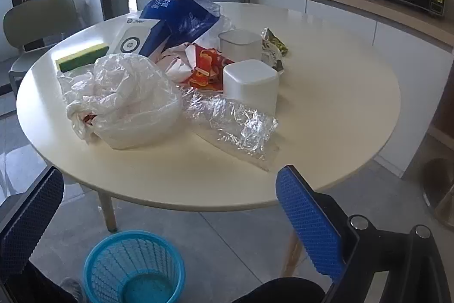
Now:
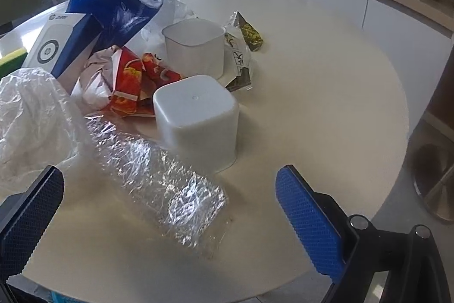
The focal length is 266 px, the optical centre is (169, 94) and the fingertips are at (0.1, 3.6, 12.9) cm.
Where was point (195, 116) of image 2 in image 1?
[255, 78]
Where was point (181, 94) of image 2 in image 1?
[243, 68]
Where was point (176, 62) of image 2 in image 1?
[230, 55]
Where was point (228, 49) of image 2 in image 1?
[264, 52]
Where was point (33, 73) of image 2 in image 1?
[127, 55]
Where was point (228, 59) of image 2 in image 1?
[265, 58]
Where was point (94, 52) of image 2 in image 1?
[166, 49]
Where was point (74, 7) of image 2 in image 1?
[149, 15]
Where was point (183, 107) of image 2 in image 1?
[246, 73]
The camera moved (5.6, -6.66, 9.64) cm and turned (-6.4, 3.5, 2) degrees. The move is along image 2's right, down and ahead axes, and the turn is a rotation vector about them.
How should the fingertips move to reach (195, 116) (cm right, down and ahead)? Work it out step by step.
Same point in image 1: (255, 78)
Lens distortion: small
Corrected for the turn = (255, 78) rotated by (6.4, -3.5, -2) degrees = (237, 46)
Disparity in y = 46 - 116 = -70 px
Pixels from centre = 46 - 94 = -48 px
Depth = (focal length * move down - pixels from centre * move ahead) / disparity = (266 * (-6.66) - (-48) * 9.64) / (-70) = (-1771.56 - (-462.72)) / (-70) = -1308.84 / (-70) = 18.7 cm
Right of the camera = (x - centre x) * depth / focal length = (195 - 169) * 18.7 / 266 = 1.8 cm
Down from the camera = (y - centre y) * depth / focal length = (116 - 94) * 18.7 / 266 = 1.5 cm
Offset = (right, down, depth) - fingertips = (1.8, 1.5, 18.7) - (0.1, 3.6, 12.9) = (1.7, -2.1, 5.8) cm
If I closed now, would that point be between the fingertips? no
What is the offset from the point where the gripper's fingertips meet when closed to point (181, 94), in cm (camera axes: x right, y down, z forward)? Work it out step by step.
Same point in image 1: (243, 68)
Lens distortion: small
Corrected for the turn = (243, 68) rotated by (6.4, -3.5, -2) degrees = (225, 36)
Disparity in y = 36 - 94 = -58 px
Pixels from centre = 36 - 94 = -58 px
Depth = (focal length * move down - pixels from centre * move ahead) / disparity = (266 * (-6.66) - (-58) * 9.64) / (-58) = (-1771.56 - (-559.12)) / (-58) = -1212.44 / (-58) = 20.9 cm
Right of the camera = (x - centre x) * depth / focal length = (181 - 169) * 20.9 / 266 = 0.9 cm
Down from the camera = (y - centre y) * depth / focal length = (94 - 94) * 20.9 / 266 = 0.0 cm
Offset = (right, down, depth) - fingertips = (0.9, 0.0, 20.9) - (0.1, 3.6, 12.9) = (0.8, -3.6, 8.0) cm
If I closed now, would that point be between the fingertips? no
